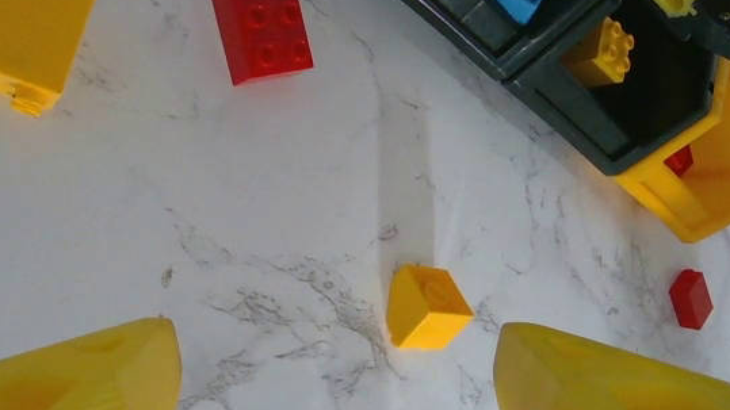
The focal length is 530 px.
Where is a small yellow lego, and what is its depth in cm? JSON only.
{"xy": [425, 307], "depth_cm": 25.4}
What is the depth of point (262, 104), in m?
0.241
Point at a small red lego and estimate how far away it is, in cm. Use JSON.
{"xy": [692, 298], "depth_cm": 43.4}
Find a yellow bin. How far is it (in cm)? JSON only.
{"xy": [714, 186], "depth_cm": 40.1}
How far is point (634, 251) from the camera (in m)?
0.414
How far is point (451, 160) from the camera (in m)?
0.306
